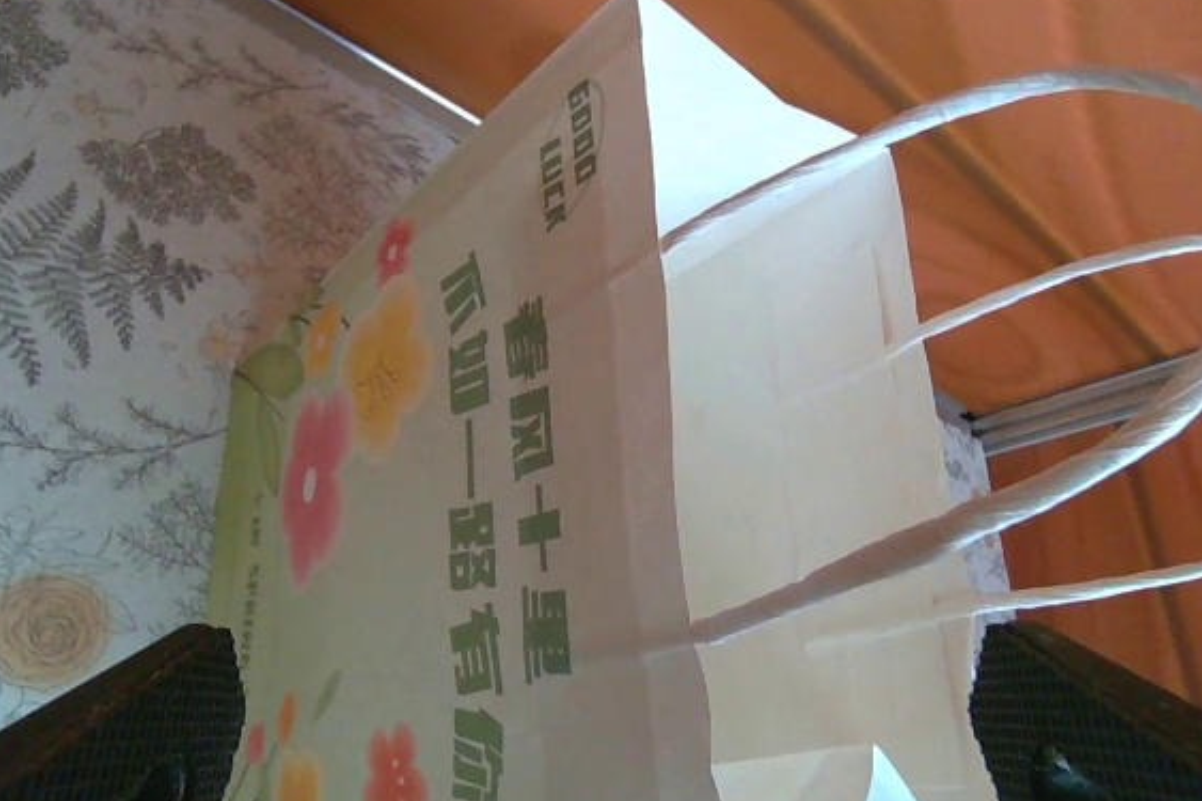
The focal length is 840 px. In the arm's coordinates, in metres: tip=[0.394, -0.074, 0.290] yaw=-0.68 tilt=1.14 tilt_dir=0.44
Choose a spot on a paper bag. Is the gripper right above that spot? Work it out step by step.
Paper bag: at (536, 441)
Spot straight below the gripper: (41, 767)
Gap right in the image ≈ 0.037 m
Gap up in the image ≈ 0.059 m
Image right, in the arm's axes = (cos(yaw), sin(yaw)) = (cos(-0.68), sin(-0.68)) = (0.778, -0.629)
Image up, in the arm's axes = (-sin(yaw), cos(yaw)) = (0.629, 0.778)
Move = gap right × image right + gap up × image up = 0.037 × (0.778, -0.629) + 0.059 × (0.629, 0.778) = (0.066, 0.023) m
Goal = tip + move = (0.394, -0.074) + (0.066, 0.023) = (0.460, -0.051) m
Distance to move = √(0.066² + 0.023²) = 0.070 m
Lined up (within 0.02 m)? 0.070 ≥ 0.02, so no
